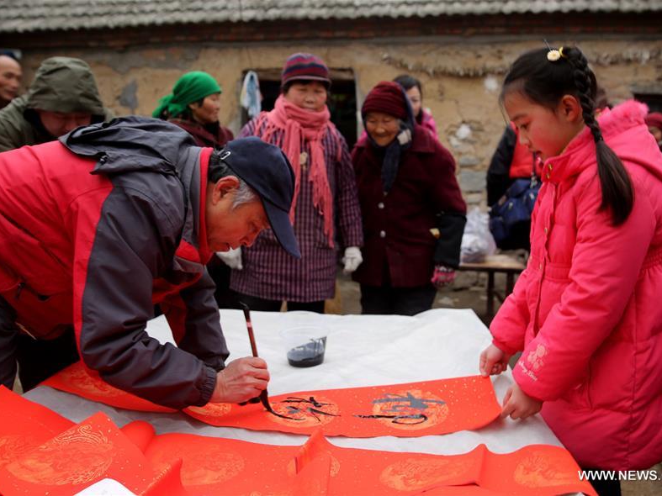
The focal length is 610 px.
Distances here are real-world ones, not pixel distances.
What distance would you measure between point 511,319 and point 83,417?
1167 mm

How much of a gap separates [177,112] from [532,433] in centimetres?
249

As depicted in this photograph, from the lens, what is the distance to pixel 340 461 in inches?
53.0

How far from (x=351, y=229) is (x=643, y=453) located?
1.82 m

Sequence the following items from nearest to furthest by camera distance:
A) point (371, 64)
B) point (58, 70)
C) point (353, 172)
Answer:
point (58, 70), point (353, 172), point (371, 64)

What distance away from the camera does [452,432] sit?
1.48m

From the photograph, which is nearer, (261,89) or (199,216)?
(199,216)

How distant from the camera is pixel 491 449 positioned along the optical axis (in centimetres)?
141

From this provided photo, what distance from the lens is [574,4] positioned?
5895mm

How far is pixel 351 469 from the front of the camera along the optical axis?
4.31 feet

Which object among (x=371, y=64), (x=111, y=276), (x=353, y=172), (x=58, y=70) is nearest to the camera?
(x=111, y=276)

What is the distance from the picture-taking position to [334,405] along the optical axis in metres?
1.65

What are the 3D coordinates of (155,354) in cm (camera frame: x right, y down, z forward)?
(-40, 24, 140)

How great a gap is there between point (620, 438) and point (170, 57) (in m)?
6.18

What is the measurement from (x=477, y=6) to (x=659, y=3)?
5.55ft

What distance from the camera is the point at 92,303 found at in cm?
130

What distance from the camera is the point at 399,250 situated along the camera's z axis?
3032mm

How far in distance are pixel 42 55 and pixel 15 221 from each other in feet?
20.4

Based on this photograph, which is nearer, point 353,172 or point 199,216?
point 199,216

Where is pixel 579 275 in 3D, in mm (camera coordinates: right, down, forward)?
(550, 61, 1364)

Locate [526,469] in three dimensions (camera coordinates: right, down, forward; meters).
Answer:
(0.41, 0.46, 1.29)

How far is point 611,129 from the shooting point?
146cm

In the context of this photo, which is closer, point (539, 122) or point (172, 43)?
point (539, 122)
